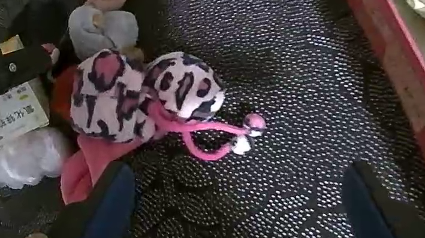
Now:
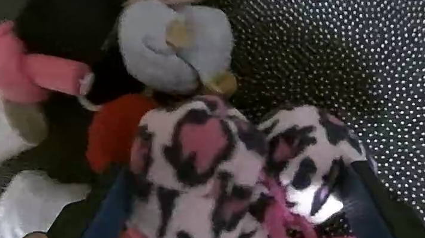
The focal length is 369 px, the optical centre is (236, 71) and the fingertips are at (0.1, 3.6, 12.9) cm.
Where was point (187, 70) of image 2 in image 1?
[108, 43]
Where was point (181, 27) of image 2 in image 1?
[101, 17]
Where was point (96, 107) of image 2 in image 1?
[57, 78]
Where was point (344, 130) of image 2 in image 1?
[198, 61]
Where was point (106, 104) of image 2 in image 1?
[63, 73]
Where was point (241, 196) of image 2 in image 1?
[132, 97]
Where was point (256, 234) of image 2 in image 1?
[146, 123]
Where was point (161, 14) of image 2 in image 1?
[89, 10]
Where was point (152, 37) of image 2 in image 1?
[85, 23]
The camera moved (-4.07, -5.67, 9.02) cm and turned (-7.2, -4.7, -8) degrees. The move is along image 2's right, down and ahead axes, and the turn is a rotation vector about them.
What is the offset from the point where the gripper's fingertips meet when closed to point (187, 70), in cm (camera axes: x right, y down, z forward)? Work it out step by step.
Match in image 1: (108, 43)
Lens distortion: small
Without the rotation = (108, 43) rotated by (7.2, 4.7, 8) degrees = (147, -18)
Disparity in y = -18 − 70 = -88 px
Pixels from centre = -18 − 71 = -89 px
Depth = (focal length × move down − pixels from centre × move ahead) / disparity = (369 × (-5.67) − (-89) × 9.02) / (-88) = (-2092.23 − (-802.78)) / (-88) = -1289.45 / (-88) = 14.7 cm
Right of the camera = (x − centre x) × depth / focal length = (187 − 236) × 14.7 / 369 = -2.0 cm
Down from the camera = (y − centre y) × depth / focal length = (70 − 71) × 14.7 / 369 = 0.0 cm
From the fingertips = (right, down, depth) − fingertips = (-2.0, 0.0, 14.7) − (0.1, 3.6, 12.9) = (-2.1, -3.6, 1.8) cm
Would the fingertips close on that exact spot? no
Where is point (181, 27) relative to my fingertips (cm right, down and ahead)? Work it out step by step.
Match in image 1: (101, 17)
Lens distortion: small
Without the rotation = (101, 17) rotated by (7.2, 4.7, 8) degrees = (143, -46)
Disparity in y = -46 − 27 = -73 px
Pixels from centre = -46 − 71 = -117 px
Depth = (focal length × move down − pixels from centre × move ahead) / disparity = (369 × (-5.67) − (-117) × 9.02) / (-73) = (-2092.23 − (-1055.34)) / (-73) = -1036.89 / (-73) = 14.2 cm
Right of the camera = (x − centre x) × depth / focal length = (181 − 236) × 14.2 / 369 = -2.1 cm
Down from the camera = (y − centre y) × depth / focal length = (27 − 71) × 14.2 / 369 = -1.7 cm
From the fingertips = (right, down, depth) − fingertips = (-2.1, -1.7, 14.2) − (0.1, 3.6, 12.9) = (-2.2, -5.3, 1.3) cm
Would the fingertips close on that exact spot? no
